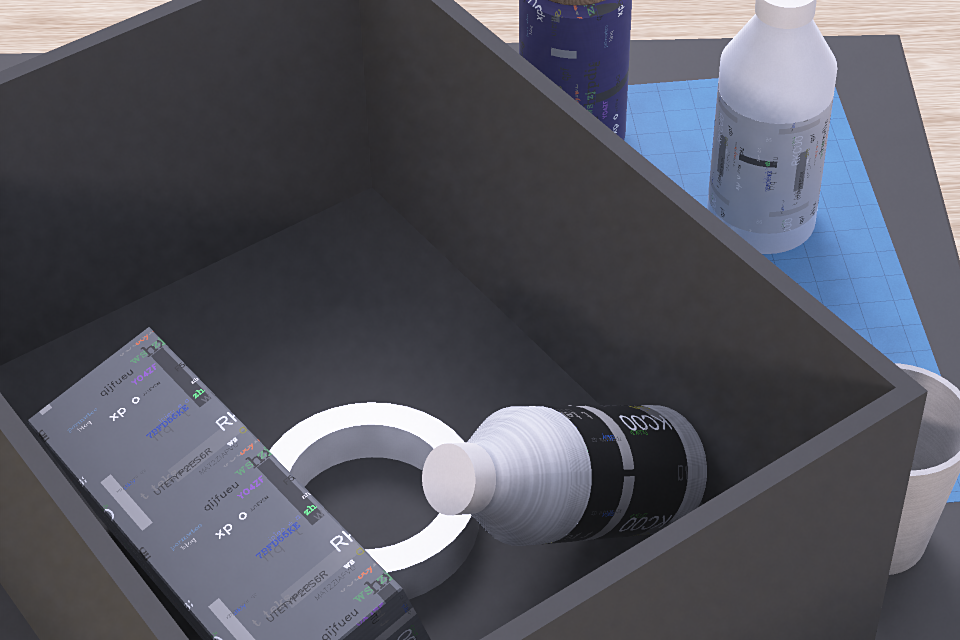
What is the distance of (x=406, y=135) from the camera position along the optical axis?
3.471 ft

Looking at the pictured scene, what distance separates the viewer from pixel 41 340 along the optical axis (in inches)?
40.92

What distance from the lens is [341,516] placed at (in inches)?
37.77

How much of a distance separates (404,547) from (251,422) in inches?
5.07

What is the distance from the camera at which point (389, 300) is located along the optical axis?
1.062m

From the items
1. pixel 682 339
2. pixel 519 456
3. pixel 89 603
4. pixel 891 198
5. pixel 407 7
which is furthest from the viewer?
pixel 891 198

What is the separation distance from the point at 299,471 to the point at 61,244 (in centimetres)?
17.2

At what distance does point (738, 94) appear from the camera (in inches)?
40.21

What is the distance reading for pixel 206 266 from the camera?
1082 millimetres

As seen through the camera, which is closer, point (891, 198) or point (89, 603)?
point (89, 603)

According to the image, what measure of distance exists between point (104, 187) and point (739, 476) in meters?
0.345

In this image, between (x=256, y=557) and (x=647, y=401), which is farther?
(x=647, y=401)

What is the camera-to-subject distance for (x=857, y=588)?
2.809 ft

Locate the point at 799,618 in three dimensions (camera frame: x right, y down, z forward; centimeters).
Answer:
(13.3, 12.4, 83.8)

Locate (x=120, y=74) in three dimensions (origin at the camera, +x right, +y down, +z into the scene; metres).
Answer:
(-0.172, -0.118, 0.967)

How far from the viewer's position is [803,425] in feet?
2.807

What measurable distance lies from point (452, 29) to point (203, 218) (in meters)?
0.184

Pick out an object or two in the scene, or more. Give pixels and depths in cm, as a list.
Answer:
- bottle [571, 473]: 85.1 cm
